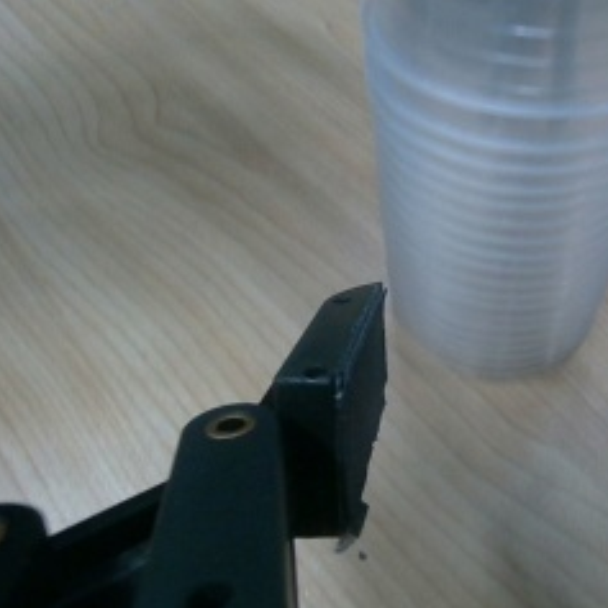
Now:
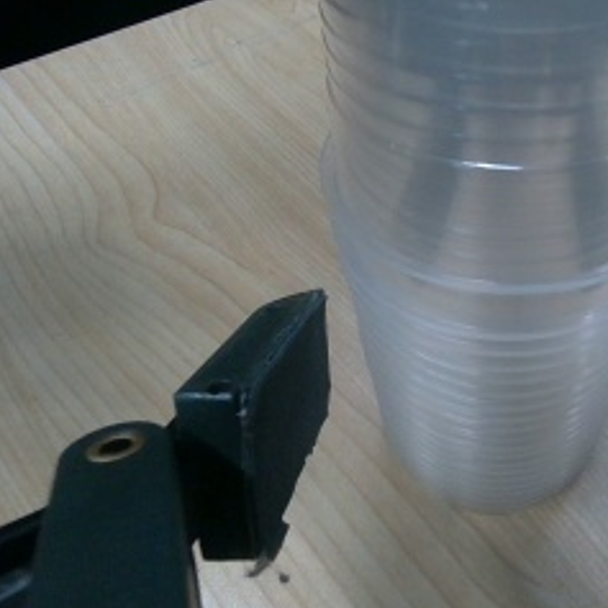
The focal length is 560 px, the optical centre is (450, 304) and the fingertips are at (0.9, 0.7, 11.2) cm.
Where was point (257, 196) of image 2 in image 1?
[261, 104]
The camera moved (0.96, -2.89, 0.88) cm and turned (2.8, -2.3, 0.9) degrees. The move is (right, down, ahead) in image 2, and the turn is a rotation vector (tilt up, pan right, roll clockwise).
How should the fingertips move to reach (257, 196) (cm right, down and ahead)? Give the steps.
Same point in image 1: (261, 104)
Lens distortion: small
Without the rotation = (261, 104) rotated by (-2.8, 2.3, -0.9) degrees = (286, 139)
Parallax in y = 139 − 196 = -57 px
Pixels from centre = 139 − 304 = -165 px
Depth = (focal length × move down − pixels from centre × move ahead) ÷ parallax = (560 × (-2.89) − (-165) × 0.88) ÷ (-57) = (-1618.4 − (-145.2)) ÷ (-57) = -1473.2 ÷ (-57) = 25.8 cm
Right of the camera = (x − centre x) × depth ÷ focal length = (257 − 450) × 25.8 ÷ 560 = -8.9 cm
Down from the camera = (y − centre y) × depth ÷ focal length = (196 − 304) × 25.8 ÷ 560 = -5.0 cm
From the fingertips = (right, down, depth) − fingertips = (-8.9, -5.0, 25.8) − (0.9, 0.7, 11.2) = (-9.8, -5.7, 14.6) cm
Would the fingertips close on that exact spot? no
